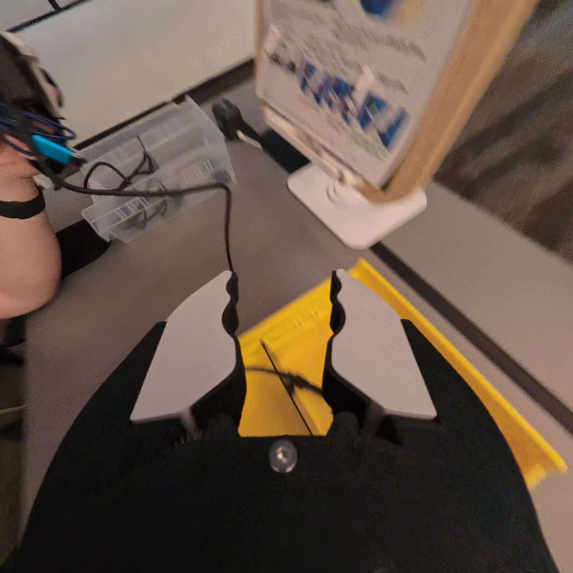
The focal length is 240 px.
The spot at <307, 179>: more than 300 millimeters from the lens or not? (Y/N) Y
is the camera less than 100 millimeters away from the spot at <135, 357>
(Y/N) Y
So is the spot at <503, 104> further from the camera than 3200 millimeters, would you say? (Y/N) N
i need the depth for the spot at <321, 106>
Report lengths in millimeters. Looks like 289 millimeters.
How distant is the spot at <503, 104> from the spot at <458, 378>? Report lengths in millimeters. Straight line: 2327 millimeters.
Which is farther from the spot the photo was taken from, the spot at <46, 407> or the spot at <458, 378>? The spot at <46, 407>, it's more distant.
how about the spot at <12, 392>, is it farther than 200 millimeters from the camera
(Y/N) Y
